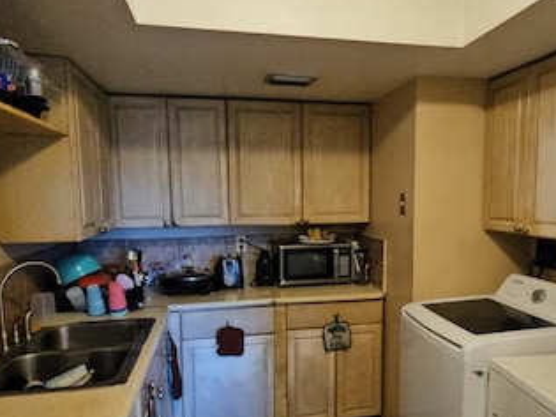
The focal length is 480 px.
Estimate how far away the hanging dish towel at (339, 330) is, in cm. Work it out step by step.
Endpoints: (338, 313), (338, 351)
Real size: about 22.1 cm
Apparent size = 351 - 313 = 38 px
Distance = focal length * real size / apparent size = 480 * 22.1 / 38 = 279.2 cm
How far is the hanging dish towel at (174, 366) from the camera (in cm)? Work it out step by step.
Endpoints: (171, 333), (175, 400)
Real size: about 35.4 cm
Apparent size = sqrt((175 - 171)^2 + (400 - 333)^2) = 67 px
Distance = focal length * real size / apparent size = 480 * 35.4 / 67 = 253.6 cm
